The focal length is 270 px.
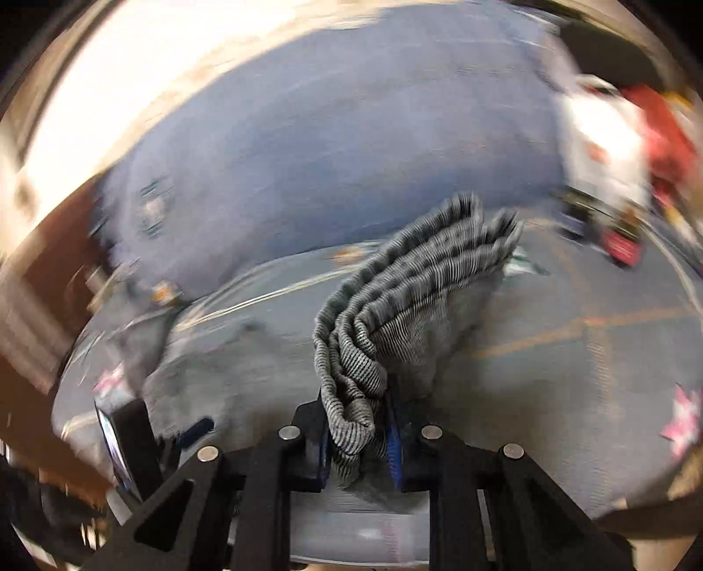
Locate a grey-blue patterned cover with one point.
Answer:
(592, 351)

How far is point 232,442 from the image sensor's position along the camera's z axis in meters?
0.258

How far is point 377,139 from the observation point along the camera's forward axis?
384 millimetres

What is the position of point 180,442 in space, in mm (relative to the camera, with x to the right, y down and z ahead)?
(-195, 151, 227)

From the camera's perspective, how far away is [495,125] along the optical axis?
1.095 feet

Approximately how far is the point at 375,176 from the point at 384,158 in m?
0.035

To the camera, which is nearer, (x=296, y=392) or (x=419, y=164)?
(x=296, y=392)

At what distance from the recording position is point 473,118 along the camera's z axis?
336mm

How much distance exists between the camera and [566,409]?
0.553ft

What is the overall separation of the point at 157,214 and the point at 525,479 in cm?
71.5

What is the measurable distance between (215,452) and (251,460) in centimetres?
1.2

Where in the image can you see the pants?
(421,272)

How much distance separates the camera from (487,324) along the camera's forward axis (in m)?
0.255

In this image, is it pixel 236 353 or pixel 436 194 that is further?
pixel 436 194

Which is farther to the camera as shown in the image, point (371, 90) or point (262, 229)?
point (262, 229)

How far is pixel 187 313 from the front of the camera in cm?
54.9

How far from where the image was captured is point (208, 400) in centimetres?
30.9

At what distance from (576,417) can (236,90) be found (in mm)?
689

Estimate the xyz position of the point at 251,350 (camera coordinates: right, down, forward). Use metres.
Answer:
(-0.142, 0.059, 0.345)
